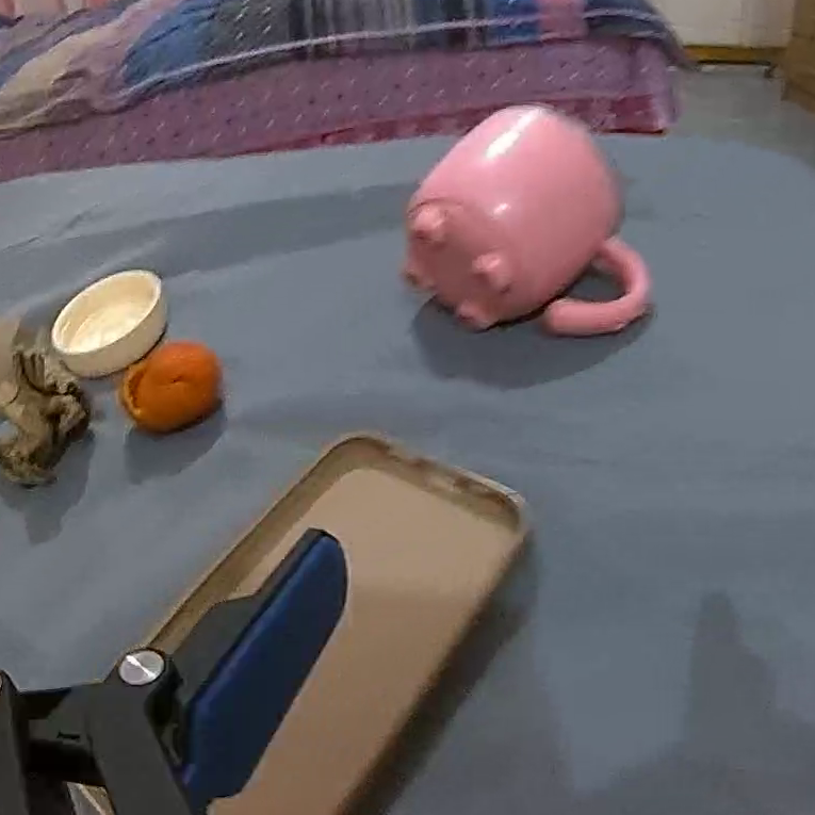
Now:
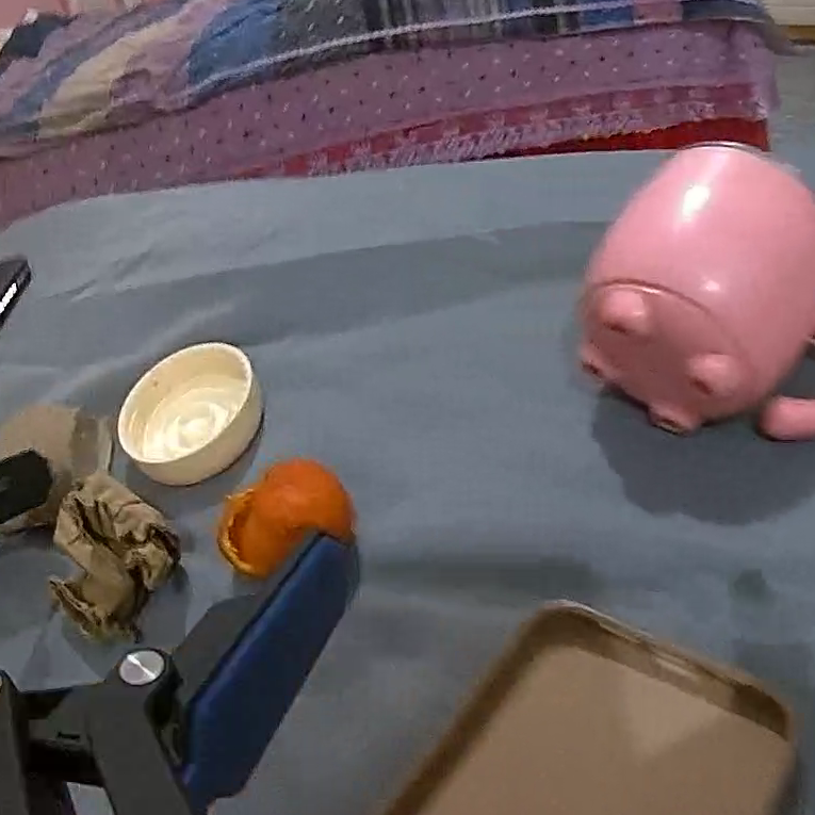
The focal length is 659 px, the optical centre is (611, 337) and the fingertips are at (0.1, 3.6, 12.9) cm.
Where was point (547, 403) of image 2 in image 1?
[382, 308]
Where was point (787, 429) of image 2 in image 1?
[566, 326]
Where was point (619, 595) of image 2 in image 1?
[408, 432]
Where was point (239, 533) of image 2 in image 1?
[136, 386]
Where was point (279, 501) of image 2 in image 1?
[167, 358]
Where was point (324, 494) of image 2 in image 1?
[201, 358]
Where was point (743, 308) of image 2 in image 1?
[517, 222]
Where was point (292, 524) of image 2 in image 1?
[174, 375]
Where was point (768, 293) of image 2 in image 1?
[541, 213]
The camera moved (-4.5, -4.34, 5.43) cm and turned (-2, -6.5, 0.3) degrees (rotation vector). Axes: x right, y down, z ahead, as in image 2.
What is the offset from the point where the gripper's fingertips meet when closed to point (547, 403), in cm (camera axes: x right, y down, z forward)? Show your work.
Same point in image 1: (382, 308)
Lens distortion: small
Without the rotation = (382, 308) rotated by (2, 6.5, -0.3) degrees = (462, 287)
Disparity in y = 287 - 403 = -116 px
Pixels from centre = 287 - 337 = -50 px
Depth = (focal length * move down - pixels from centre * move ahead) / disparity = (659 * (-4.34) - (-50) * 5.43) / (-116) = (-2860.06 - (-271.5)) / (-116) = -2588.56 / (-116) = 22.3 cm
Right of the camera = (x - centre x) * depth / focal length = (547 - 611) * 22.3 / 659 = -2.2 cm
Down from the camera = (y - centre y) * depth / focal length = (403 - 337) * 22.3 / 659 = 2.2 cm
Offset = (right, down, depth) - fingertips = (-2.2, 2.2, 22.3) - (0.1, 3.6, 12.9) = (-2.3, -1.4, 9.4) cm
If I closed now, would that point be between the fingertips? no
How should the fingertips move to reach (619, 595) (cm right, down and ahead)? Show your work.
Same point in image 1: (408, 432)
Lens distortion: small
Without the rotation = (408, 432) rotated by (2, 6.5, -0.3) degrees = (489, 407)
Disparity in y = 407 - 595 = -188 px
Pixels from centre = 407 - 337 = 70 px
Depth = (focal length * move down - pixels from centre * move ahead) / disparity = (659 * (-4.34) - 70 * 5.43) / (-188) = (-2860.06 - 380.1) / (-188) = -3240.16 / (-188) = 17.2 cm
Right of the camera ~ 0.2 cm
Down from the camera ~ 7.1 cm
Offset = (right, down, depth) - fingertips = (0.2, 7.1, 17.2) - (0.1, 3.6, 12.9) = (0.1, 3.5, 4.3) cm
If I closed now, would that point be between the fingertips? no
